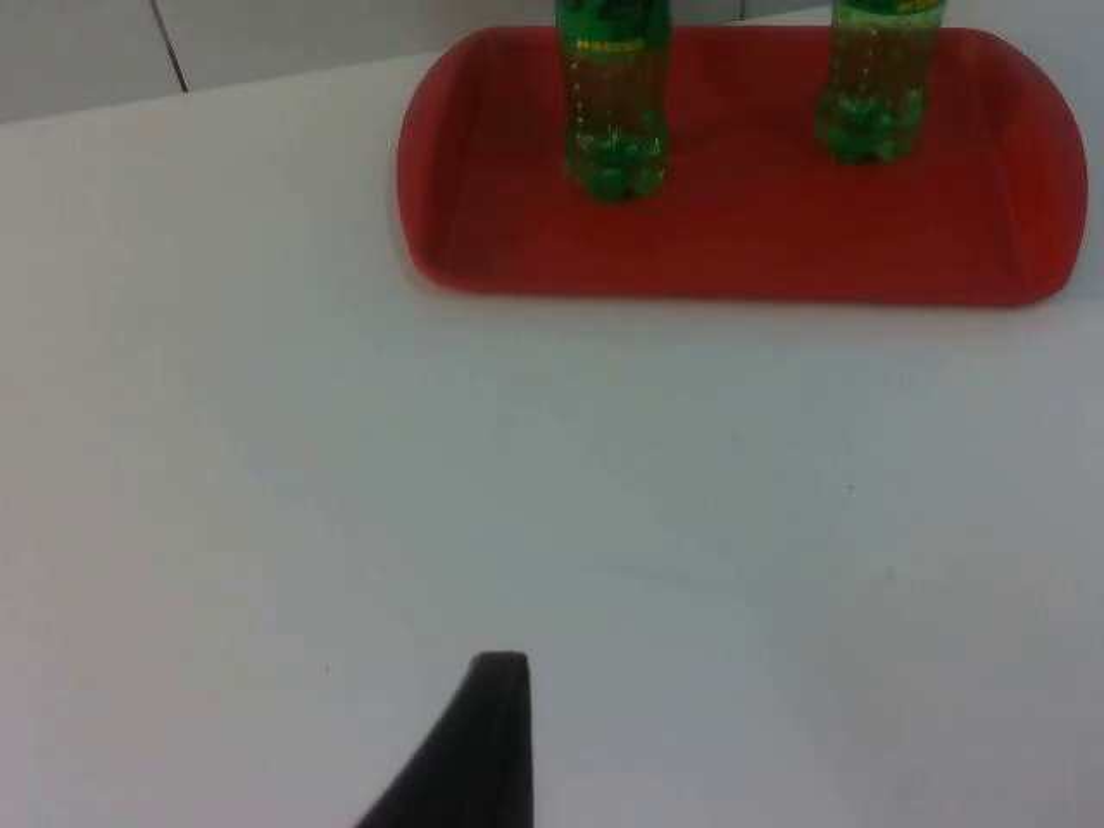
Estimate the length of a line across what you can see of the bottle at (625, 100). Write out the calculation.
Real size ≈ 5.2 cm
Edge pixels: (568, 100), (663, 100)
Size in the image = 663 - 568 = 95 px
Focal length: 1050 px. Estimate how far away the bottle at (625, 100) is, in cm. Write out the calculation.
Depth = focal length * real size / size in the image = 1050 * 5.2 / 95 = 57.5 cm
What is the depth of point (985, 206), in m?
0.603
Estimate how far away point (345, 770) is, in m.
0.413
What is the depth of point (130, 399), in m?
0.541
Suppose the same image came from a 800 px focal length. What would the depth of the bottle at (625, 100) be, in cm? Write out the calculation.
Depth = focal length * real size / size in the image = 800 * 5.2 / 95 = 43.8 cm
